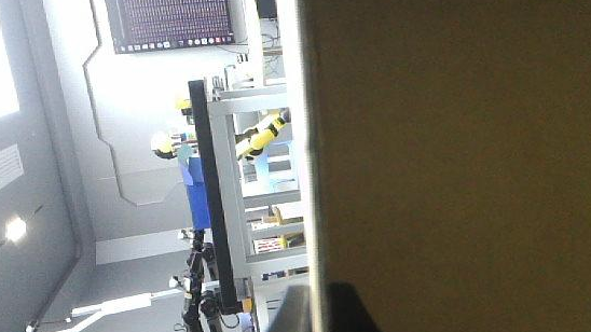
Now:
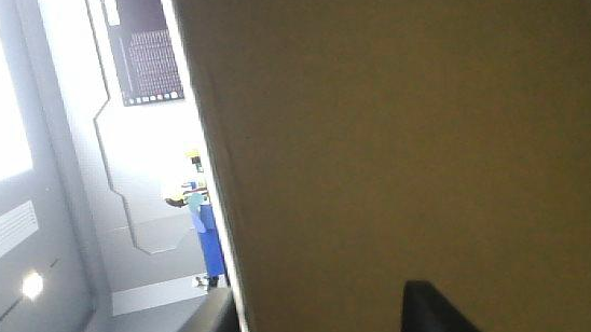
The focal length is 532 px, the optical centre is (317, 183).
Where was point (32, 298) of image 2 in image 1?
[15, 242]
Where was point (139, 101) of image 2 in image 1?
[131, 49]
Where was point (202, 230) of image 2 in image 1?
[190, 183]
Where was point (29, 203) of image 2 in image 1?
[14, 147]
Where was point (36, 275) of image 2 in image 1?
[19, 220]
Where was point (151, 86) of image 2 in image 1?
[144, 34]
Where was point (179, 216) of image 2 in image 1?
[168, 168]
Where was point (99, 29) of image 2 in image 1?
out of view
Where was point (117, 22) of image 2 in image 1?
out of view
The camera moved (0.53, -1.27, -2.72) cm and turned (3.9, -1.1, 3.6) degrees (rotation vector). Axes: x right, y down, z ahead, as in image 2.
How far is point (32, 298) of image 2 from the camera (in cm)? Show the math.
Same point in image 1: (15, 242)
Lens distortion: small
Without the rotation = (15, 242) rotated by (-3.9, 1.1, -3.6) degrees = (31, 297)
Disparity in x = 31 - 32 = -1 px, too small to triangulate
Depth ~ 353.6 cm
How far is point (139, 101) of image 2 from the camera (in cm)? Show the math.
Same point in image 1: (131, 49)
Lens distortion: small
Without the rotation = (131, 49) rotated by (-3.9, 1.1, -3.6) degrees = (138, 99)
Disparity in y = 99 - 101 = -2 px, too small to triangulate
Depth ~ 464.2 cm
